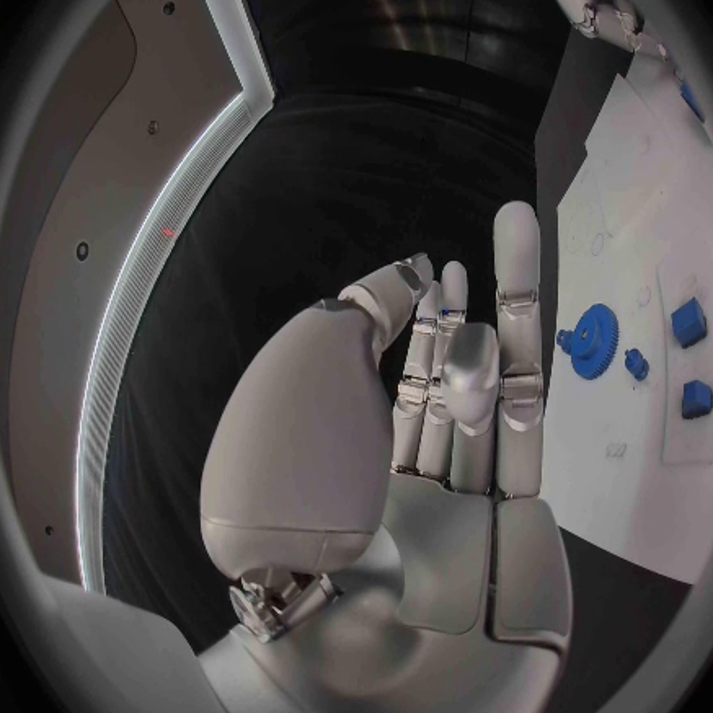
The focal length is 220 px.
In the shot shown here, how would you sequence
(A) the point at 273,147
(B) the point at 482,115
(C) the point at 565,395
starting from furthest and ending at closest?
(A) the point at 273,147 → (B) the point at 482,115 → (C) the point at 565,395

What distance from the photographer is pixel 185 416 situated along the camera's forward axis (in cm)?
69.6

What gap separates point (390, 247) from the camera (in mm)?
613

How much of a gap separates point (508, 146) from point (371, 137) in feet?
1.88

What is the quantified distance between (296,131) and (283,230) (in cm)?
64.1

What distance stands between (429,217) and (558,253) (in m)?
0.44

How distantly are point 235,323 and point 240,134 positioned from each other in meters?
1.28

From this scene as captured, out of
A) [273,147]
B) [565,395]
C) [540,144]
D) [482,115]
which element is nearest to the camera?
[565,395]

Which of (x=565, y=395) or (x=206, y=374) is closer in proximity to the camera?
(x=565, y=395)

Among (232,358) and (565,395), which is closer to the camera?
(565,395)

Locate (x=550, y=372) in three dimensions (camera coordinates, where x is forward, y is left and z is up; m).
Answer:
(0.212, -0.244, -0.020)

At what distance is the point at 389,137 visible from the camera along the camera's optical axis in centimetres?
73.2

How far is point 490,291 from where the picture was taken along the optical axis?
507mm

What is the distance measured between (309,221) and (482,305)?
615 mm

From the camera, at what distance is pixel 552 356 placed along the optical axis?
21.5cm

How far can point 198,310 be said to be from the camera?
79.4 centimetres

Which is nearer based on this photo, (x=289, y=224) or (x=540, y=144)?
(x=540, y=144)

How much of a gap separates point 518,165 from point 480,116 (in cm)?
30.4

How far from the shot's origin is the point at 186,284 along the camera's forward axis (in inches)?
34.31

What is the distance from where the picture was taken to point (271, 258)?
732 mm

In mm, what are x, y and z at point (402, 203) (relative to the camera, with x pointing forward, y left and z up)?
(638, -144, 399)

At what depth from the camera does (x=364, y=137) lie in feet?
2.52

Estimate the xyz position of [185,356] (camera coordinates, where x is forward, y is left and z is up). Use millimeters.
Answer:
(760, 708, -8)
